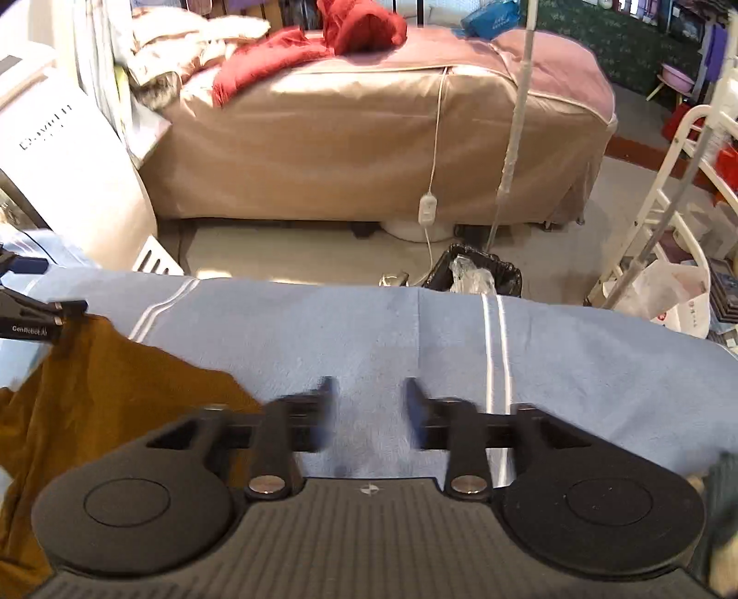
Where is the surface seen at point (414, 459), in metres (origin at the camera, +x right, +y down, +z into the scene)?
(0.031, 0.111, 0.207)

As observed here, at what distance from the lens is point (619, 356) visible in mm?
221

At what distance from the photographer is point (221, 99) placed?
29.05 inches

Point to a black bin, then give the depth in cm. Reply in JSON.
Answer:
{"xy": [475, 273], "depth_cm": 73.7}

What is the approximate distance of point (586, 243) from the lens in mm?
1108

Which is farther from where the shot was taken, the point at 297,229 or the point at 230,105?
the point at 297,229

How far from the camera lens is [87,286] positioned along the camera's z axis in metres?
0.318

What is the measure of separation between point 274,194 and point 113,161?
52.5 centimetres

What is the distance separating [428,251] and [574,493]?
1.063 meters

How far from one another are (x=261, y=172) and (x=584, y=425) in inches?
39.09

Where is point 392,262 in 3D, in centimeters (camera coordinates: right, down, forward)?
(7.6, -10.5, 106.8)

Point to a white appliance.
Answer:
[60,175]

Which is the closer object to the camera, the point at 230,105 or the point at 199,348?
the point at 199,348

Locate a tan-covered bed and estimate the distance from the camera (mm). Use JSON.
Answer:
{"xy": [369, 138], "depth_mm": 815}

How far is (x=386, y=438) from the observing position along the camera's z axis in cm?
21.8

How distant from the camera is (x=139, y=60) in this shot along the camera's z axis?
0.617 m

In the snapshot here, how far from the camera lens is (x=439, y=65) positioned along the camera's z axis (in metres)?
0.667

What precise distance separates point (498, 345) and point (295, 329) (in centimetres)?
16.4

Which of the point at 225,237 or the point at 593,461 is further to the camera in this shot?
the point at 225,237

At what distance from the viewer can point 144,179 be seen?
0.964 m

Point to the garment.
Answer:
(106, 406)

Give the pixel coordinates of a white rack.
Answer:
(668, 159)
